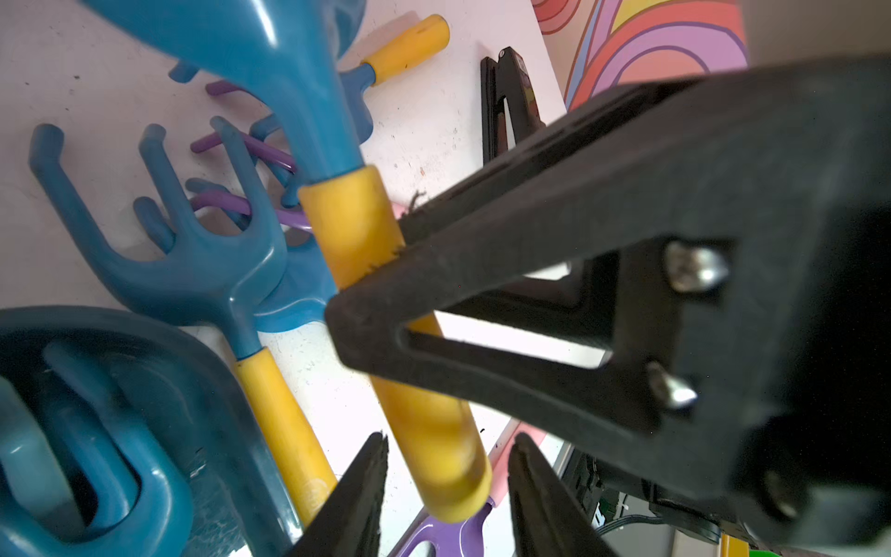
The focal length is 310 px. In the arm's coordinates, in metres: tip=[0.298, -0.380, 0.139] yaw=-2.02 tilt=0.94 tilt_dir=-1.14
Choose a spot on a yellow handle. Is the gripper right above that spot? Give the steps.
Yellow handle: pixel (348, 210)
Where the gripper would land: (447, 450)
Error right in the image ~ -0.041 m
Error up in the image ~ 0.058 m
Image right, in the arm's axes = (cos(yaw), sin(yaw)) = (cos(-2.02), sin(-2.02)) = (-0.434, -0.901)
Image up, in the arm's axes = (-sin(yaw), cos(yaw)) = (0.901, -0.434)
Move = error right * image right + error up * image up = -0.041 * (-0.434, -0.901) + 0.058 * (0.901, -0.434) = (0.070, 0.012) m
Goal = tip + move = (0.298, -0.380) + (0.070, 0.012) = (0.368, -0.368) m
Length of the move = sqrt(0.070**2 + 0.012**2) = 0.071 m
Lined up (within 0.02 m)? 0.071 >= 0.02, so no
